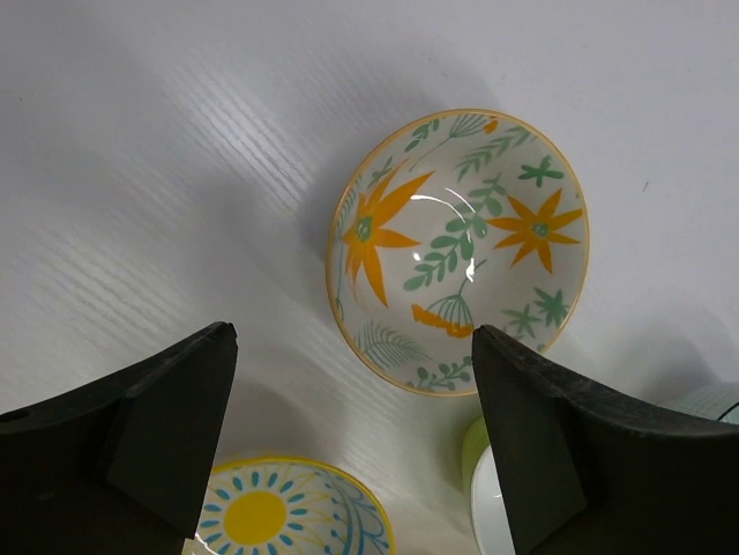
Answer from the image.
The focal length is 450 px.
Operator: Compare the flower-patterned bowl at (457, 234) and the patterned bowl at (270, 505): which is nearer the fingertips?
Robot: flower-patterned bowl
